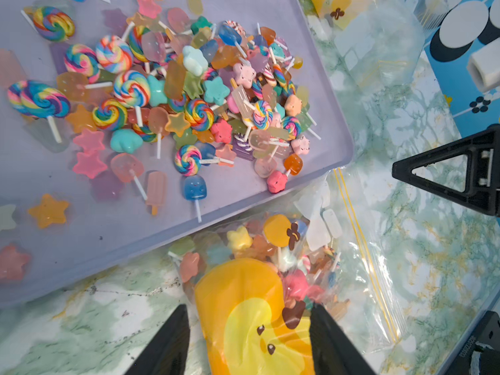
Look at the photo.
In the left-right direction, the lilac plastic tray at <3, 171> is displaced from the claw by 0.172 meters left.
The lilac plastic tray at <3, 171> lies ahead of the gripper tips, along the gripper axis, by 0.085 meters.
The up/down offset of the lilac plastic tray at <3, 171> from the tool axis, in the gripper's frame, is 0.027 meters up.
